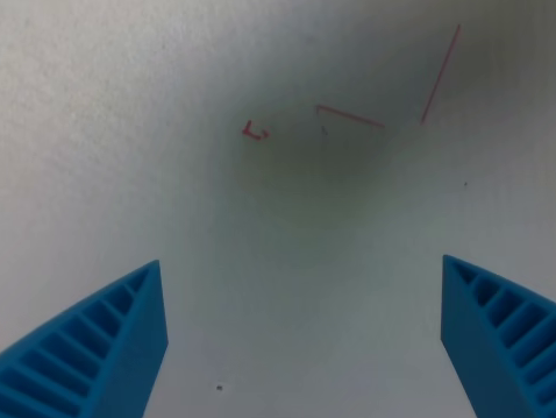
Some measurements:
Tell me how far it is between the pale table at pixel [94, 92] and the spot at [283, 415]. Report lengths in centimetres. 20.8 centimetres
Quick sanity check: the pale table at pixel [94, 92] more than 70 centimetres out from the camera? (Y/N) N
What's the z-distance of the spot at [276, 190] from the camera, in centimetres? 34.6 centimetres
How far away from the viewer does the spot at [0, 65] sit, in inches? 12.8 inches
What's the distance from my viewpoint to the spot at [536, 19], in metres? 0.307 metres
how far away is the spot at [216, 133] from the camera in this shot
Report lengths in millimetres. 334 millimetres
